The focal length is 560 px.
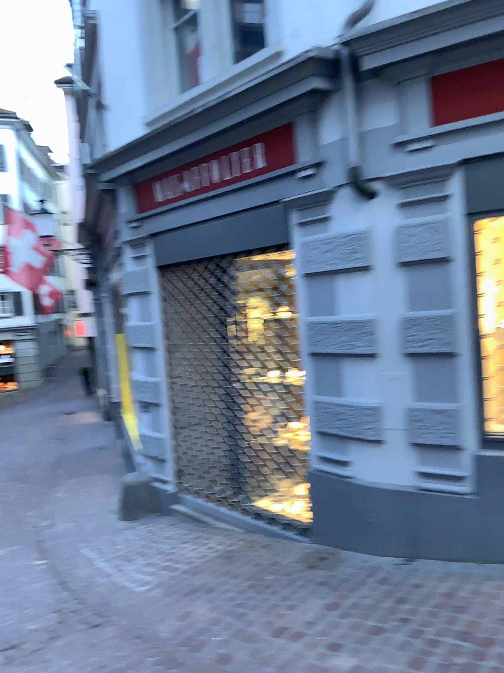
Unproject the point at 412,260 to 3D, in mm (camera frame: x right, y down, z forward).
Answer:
(958, -408, 3324)

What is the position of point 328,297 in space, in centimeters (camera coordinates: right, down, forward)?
(51, -21, 368)

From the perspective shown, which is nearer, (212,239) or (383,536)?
(383,536)

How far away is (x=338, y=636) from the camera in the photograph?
8.89ft

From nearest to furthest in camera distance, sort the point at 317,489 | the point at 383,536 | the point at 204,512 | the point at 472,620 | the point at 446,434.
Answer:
1. the point at 472,620
2. the point at 446,434
3. the point at 383,536
4. the point at 317,489
5. the point at 204,512

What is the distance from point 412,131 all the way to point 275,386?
2.13m

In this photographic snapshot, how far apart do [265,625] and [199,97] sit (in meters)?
3.69

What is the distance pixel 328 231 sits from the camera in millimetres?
3646

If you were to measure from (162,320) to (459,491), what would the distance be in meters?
2.76

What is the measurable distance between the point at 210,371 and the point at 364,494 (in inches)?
65.9

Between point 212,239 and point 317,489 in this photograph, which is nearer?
point 317,489

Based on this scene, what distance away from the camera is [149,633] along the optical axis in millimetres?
3051

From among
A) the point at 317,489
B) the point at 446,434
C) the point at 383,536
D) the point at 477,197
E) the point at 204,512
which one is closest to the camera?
the point at 477,197

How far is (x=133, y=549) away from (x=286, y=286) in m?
2.35

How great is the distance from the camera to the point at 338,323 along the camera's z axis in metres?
3.63

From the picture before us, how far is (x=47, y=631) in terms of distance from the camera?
324 centimetres

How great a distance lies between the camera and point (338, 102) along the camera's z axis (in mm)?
3504

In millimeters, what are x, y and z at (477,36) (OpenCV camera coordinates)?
(1162, -1495, 2867)

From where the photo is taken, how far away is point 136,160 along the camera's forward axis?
190 inches

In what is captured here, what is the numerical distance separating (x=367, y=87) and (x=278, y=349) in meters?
1.96

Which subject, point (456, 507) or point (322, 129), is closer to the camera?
point (456, 507)

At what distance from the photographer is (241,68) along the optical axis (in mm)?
3982

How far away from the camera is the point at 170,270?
15.8 ft
